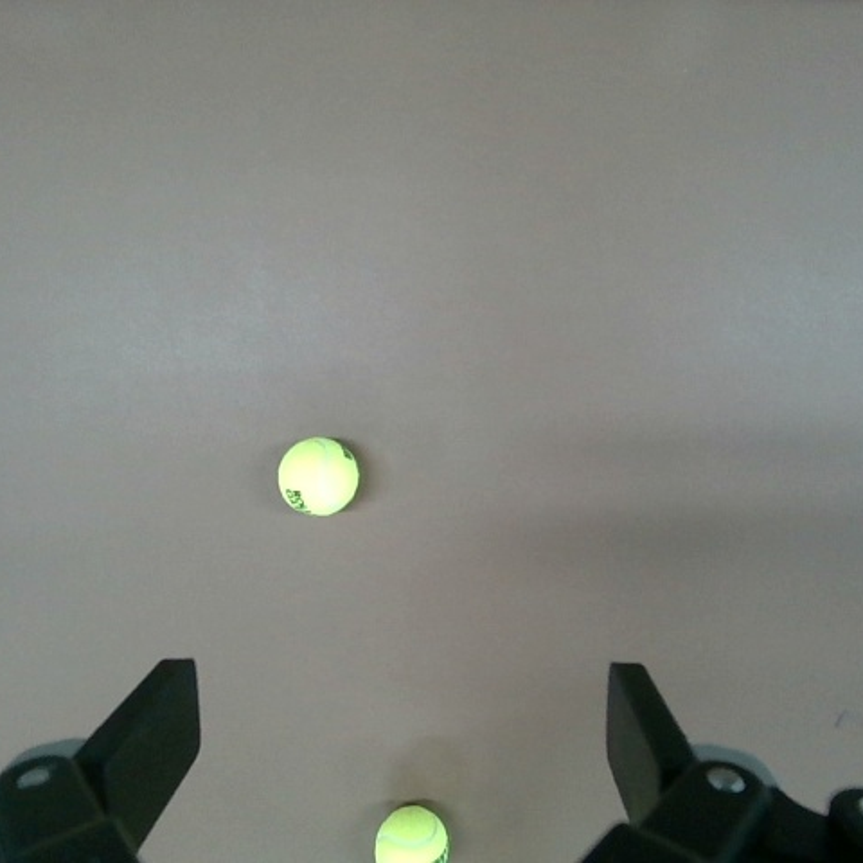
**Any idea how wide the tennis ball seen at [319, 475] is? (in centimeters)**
about 6.6cm

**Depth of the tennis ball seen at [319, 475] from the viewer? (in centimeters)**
about 58.0cm

